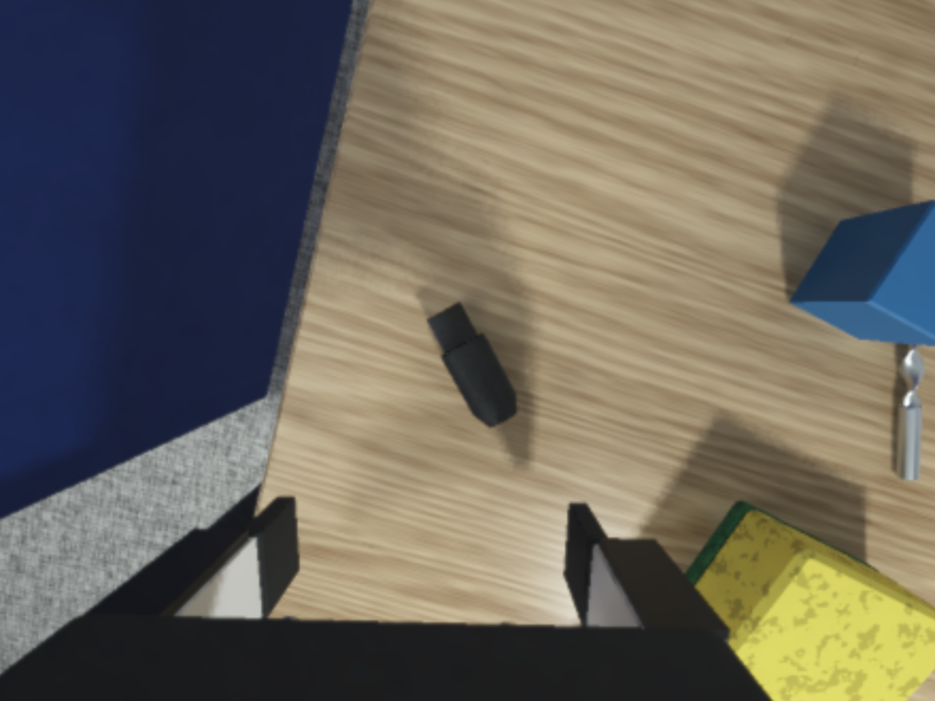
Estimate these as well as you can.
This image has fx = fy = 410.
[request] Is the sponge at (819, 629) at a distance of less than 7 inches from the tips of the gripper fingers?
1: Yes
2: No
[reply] 1
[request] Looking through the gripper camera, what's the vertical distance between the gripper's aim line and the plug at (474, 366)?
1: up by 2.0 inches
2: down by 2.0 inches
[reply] 1
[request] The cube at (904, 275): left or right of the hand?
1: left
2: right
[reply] 2
